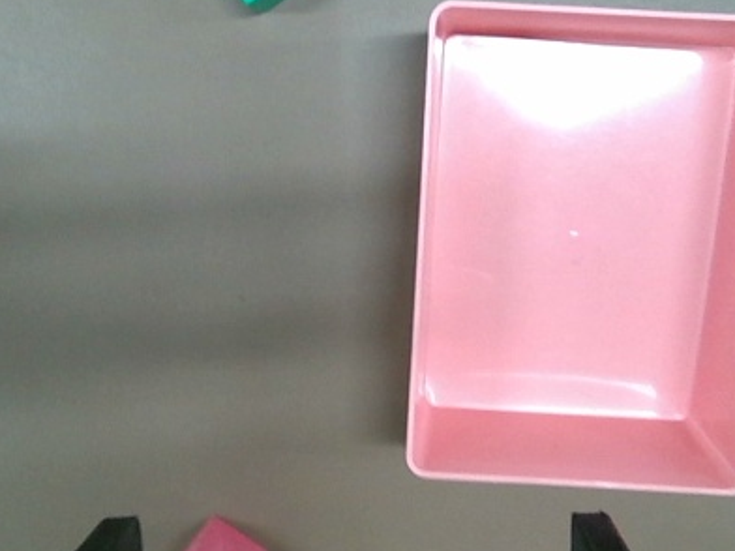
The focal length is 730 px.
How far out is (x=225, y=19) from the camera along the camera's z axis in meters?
0.548

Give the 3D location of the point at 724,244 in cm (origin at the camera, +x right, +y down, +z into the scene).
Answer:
(27.0, -2.3, 53.4)

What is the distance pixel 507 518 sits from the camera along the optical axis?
24.87 inches

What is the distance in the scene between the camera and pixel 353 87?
1.808 ft

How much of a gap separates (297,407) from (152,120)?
262mm

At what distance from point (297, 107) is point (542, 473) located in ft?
1.074

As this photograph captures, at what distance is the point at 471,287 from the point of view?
1.909ft

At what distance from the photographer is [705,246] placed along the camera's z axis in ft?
1.816

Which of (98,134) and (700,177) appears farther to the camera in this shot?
(98,134)

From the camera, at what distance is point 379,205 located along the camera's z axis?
57.2 centimetres

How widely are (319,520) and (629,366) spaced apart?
0.299 metres

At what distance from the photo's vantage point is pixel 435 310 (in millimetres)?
590

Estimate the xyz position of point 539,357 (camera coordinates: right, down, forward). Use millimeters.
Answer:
(141, 67, 591)

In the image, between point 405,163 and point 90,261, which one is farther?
point 90,261

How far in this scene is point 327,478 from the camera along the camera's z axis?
0.637m

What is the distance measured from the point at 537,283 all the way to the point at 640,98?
6.38 inches

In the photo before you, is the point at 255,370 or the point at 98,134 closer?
the point at 98,134

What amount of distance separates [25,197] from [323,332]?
10.43 inches

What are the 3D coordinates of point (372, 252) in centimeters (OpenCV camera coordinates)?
(0.4, -1.9, 58.2)

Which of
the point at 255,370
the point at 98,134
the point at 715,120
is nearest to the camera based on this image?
the point at 715,120

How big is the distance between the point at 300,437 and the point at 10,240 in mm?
291

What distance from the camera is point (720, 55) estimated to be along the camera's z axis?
51.7 centimetres

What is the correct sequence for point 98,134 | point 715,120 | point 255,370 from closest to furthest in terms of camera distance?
point 715,120, point 98,134, point 255,370
